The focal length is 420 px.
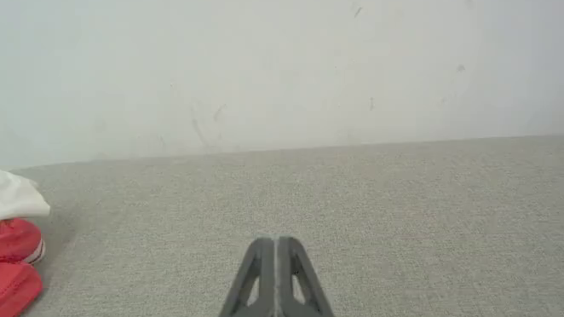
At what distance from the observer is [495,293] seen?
0.892 ft

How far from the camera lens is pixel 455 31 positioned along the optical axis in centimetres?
60.6

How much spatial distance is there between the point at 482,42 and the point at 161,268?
1.779 ft

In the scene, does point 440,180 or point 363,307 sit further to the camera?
point 440,180

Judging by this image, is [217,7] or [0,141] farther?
[0,141]

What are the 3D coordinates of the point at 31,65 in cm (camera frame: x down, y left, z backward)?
(-13.2, 35.8, -62.4)

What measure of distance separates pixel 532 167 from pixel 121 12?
1.772 ft

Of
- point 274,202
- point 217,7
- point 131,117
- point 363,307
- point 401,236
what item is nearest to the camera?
point 363,307

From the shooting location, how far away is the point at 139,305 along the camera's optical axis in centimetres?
28.7

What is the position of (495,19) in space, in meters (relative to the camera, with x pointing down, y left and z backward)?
(-0.193, -0.297, -0.599)

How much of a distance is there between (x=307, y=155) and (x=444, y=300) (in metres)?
0.257

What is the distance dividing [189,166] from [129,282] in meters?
0.205

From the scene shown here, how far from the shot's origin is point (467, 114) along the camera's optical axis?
66.5 cm

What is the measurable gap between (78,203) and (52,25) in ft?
0.997

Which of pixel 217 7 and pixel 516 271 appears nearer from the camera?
pixel 516 271

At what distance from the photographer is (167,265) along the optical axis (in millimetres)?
321

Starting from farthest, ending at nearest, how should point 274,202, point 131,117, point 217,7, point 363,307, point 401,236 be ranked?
point 131,117 > point 217,7 > point 274,202 > point 401,236 > point 363,307

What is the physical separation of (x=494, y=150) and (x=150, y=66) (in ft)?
1.552

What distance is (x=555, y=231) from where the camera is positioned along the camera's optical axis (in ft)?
1.065

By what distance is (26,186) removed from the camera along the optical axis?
1.176 feet

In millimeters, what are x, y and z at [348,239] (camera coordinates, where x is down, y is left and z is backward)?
(65, -54, -329)

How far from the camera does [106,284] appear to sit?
0.309m

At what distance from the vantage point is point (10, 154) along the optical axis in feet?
2.265
